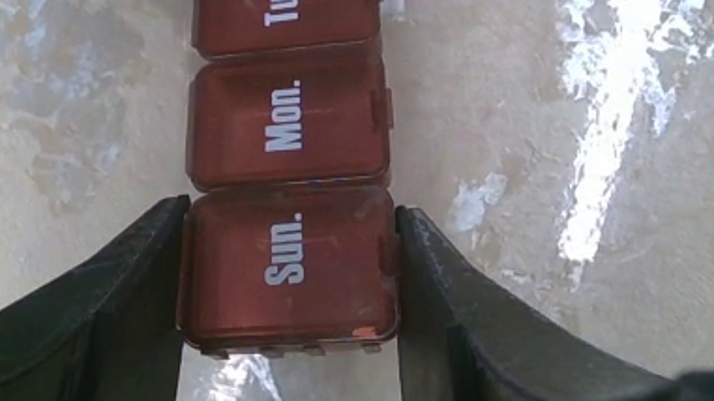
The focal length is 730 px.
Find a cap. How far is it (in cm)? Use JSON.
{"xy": [287, 270], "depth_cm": 12.8}
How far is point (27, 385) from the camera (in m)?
0.064
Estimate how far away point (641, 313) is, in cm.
19.0
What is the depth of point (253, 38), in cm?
14.9
